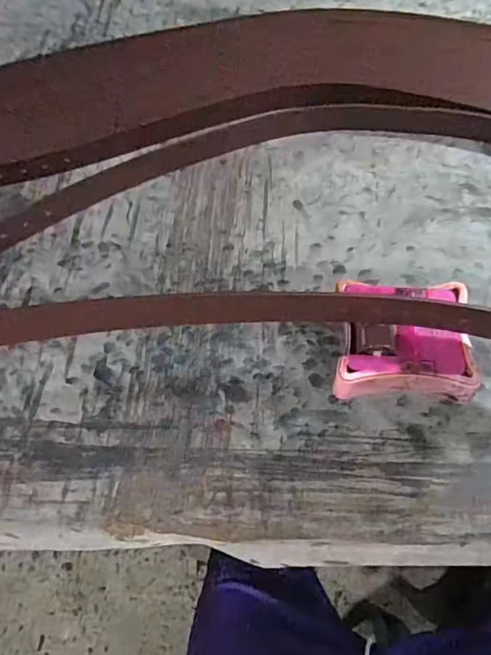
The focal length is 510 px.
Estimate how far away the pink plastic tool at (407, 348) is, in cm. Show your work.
Edges: (334, 376), (480, 376)
Physical span parallel to the image plane ≈ 13.0 cm
Span in pixels = 480 - 334 = 146 px
Distance from the camera = focal length · physical span / span in pixels = 510 · 13.0 / 146 = 45.4 cm
